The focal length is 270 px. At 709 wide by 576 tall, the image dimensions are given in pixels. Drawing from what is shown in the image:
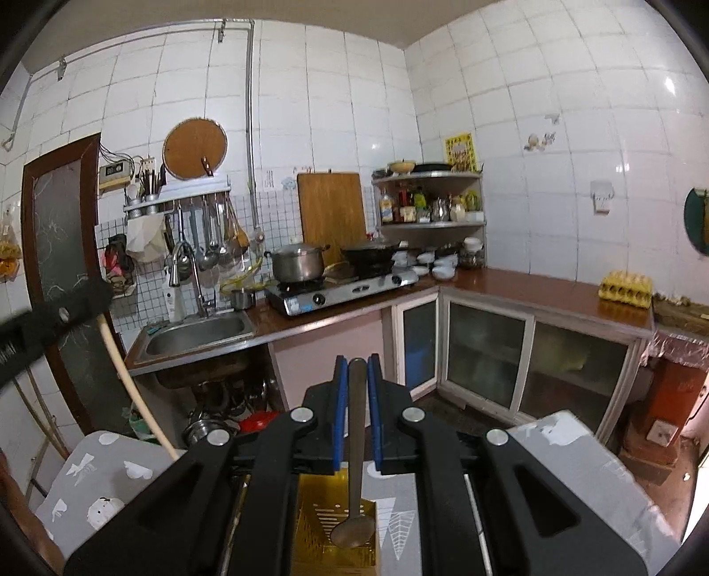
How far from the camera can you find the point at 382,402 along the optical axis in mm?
86

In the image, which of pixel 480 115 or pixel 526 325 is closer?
pixel 526 325

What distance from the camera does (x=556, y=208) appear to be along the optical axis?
1.189 m

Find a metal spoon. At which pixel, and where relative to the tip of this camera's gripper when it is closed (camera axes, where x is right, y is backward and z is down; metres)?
(356,443), offset (-0.001, 0.021, 0.032)

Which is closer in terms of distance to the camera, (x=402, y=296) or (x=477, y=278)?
(x=402, y=296)

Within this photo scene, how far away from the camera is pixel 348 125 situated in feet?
5.215

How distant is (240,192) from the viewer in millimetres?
1317

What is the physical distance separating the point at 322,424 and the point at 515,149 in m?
1.813

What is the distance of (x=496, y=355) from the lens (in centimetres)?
118.8

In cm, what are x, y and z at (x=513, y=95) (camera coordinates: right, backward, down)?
(97.9, -115.6, -121.1)

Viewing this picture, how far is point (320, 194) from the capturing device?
1.552 m

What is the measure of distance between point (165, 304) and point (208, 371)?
570mm

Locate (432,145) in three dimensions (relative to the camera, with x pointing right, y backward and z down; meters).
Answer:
(0.594, -1.840, -1.119)

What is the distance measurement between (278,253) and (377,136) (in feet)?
3.882

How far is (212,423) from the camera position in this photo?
106.2 cm

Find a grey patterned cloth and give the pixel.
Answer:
[111,479]

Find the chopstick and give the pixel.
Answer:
(129,381)

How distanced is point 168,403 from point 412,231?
6.083 ft

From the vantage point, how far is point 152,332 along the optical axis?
1.026 metres

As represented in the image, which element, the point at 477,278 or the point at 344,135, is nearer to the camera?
the point at 477,278
